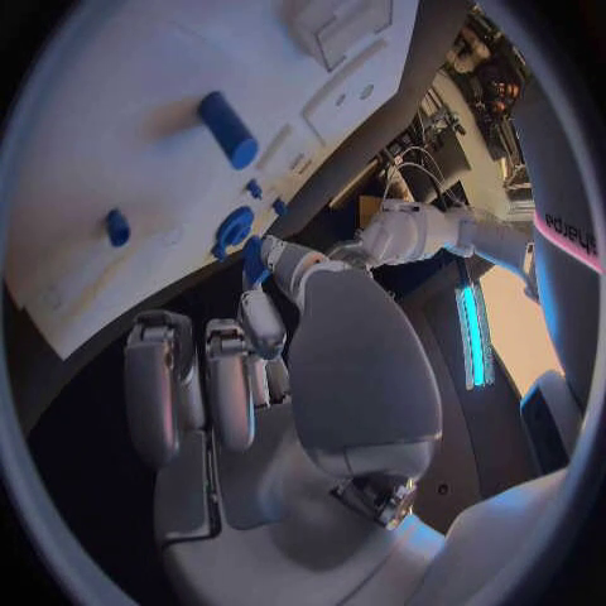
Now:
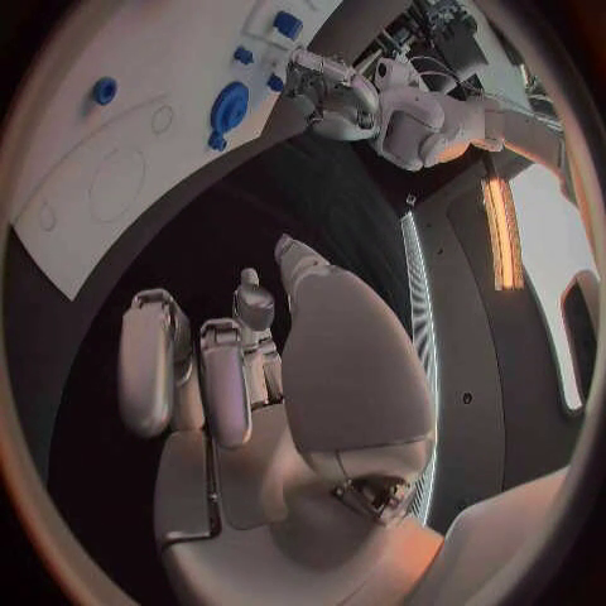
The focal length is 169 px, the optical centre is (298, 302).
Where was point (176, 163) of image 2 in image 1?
[179, 267]
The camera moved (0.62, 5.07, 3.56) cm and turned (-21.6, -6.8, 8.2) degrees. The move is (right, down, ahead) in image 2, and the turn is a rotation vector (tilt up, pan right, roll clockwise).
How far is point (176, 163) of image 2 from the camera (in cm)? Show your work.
Match in image 1: (179, 267)
Lens distortion: too large to triangulate
Estimated depth ≈ 15.1 cm
